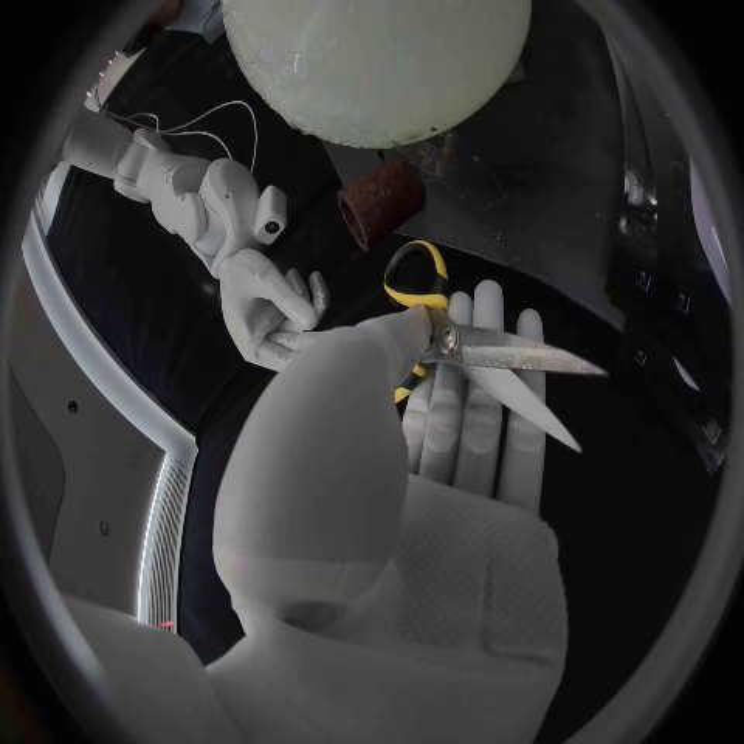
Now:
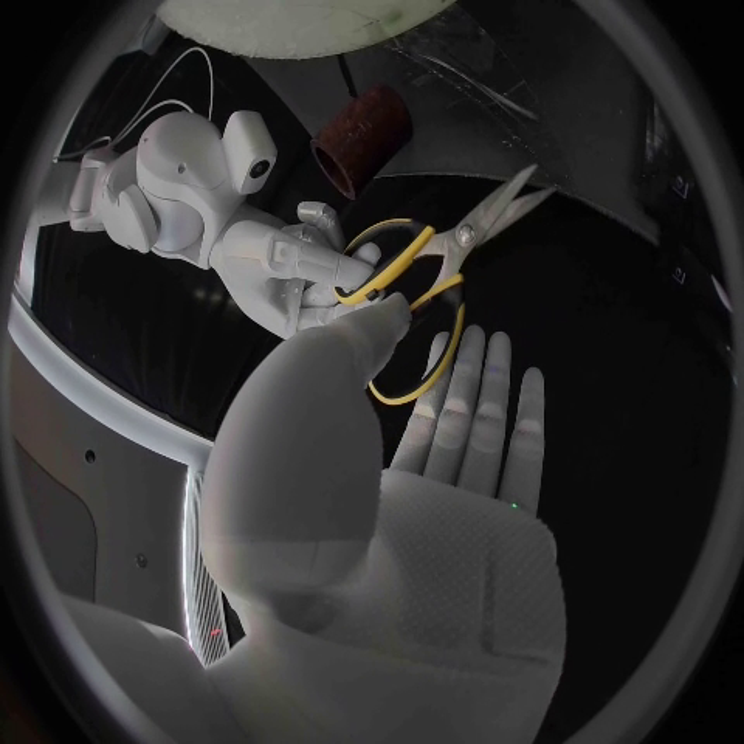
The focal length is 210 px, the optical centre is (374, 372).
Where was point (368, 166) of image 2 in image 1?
[382, 227]
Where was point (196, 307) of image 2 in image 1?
[202, 301]
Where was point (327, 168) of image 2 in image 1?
[348, 218]
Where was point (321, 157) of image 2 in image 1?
[345, 209]
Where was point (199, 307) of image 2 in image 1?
[205, 302]
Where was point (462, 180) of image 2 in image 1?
[460, 254]
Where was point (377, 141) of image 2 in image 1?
[393, 208]
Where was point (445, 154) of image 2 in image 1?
[449, 229]
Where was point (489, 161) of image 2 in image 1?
[483, 244]
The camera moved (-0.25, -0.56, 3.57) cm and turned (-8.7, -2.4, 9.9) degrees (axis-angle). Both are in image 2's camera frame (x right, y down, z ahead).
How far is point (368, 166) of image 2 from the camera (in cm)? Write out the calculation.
Match in image 1: (382, 227)
Lens distortion: too large to triangulate
Depth by eye: about 20.2 cm
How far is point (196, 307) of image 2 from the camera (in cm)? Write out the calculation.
Match in image 1: (202, 301)
Lens distortion: too large to triangulate
Depth by eye: about 88.3 cm
